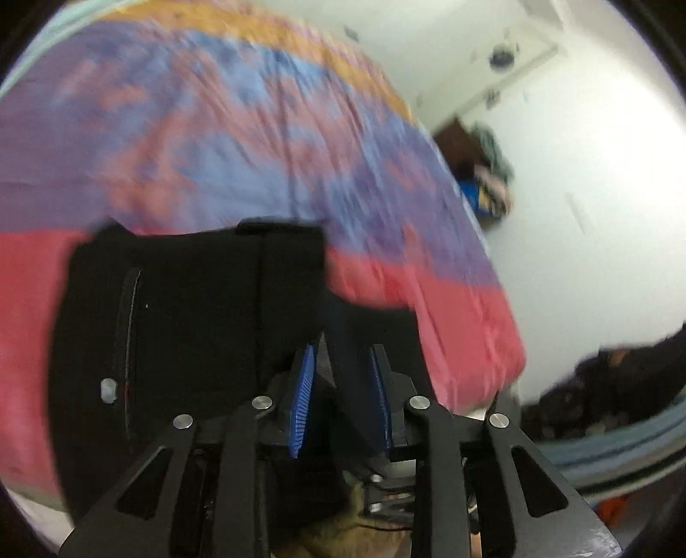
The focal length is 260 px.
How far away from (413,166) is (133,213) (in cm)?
61.1

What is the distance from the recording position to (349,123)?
51.0 cm

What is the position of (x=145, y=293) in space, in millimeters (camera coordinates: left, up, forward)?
(151, -8, 166)

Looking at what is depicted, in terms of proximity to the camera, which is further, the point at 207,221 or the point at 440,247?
the point at 440,247

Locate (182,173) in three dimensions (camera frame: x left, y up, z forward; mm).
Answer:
(182, 127, 250)

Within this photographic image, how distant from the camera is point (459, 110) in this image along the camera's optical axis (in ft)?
6.690

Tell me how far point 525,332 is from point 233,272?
2.002m

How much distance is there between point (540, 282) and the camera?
1.479 m

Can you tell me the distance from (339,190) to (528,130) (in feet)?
7.144

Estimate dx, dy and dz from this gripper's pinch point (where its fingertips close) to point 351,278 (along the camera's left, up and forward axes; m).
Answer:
(-0.016, 0.041, 0.207)

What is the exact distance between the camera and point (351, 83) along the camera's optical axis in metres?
0.658

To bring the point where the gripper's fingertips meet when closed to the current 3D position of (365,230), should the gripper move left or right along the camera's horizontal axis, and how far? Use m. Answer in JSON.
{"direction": "right", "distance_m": 0.039}

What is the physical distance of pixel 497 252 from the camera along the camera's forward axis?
5.810ft

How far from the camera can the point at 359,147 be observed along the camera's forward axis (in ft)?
1.594

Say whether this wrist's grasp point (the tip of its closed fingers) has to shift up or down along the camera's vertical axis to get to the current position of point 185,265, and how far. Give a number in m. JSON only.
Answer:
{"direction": "up", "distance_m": 0.049}

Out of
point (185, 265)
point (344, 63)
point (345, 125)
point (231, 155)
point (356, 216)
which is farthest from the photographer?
point (344, 63)

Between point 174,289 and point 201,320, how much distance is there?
0.034m

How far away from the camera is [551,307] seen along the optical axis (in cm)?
139.4

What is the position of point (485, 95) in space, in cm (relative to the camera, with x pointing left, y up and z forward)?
(-140.1, 180.8, 177.5)

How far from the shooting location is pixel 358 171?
0.447 m

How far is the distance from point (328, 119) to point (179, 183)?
35.4 centimetres

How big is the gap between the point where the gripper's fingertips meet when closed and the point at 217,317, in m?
0.103

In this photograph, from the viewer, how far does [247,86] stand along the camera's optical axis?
14.52 inches

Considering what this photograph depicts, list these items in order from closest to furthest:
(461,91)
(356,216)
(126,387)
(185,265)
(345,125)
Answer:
1. (126,387)
2. (185,265)
3. (356,216)
4. (345,125)
5. (461,91)

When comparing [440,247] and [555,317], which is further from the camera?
[555,317]

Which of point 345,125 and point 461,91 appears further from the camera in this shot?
point 461,91

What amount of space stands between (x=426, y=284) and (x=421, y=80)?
282.2 centimetres
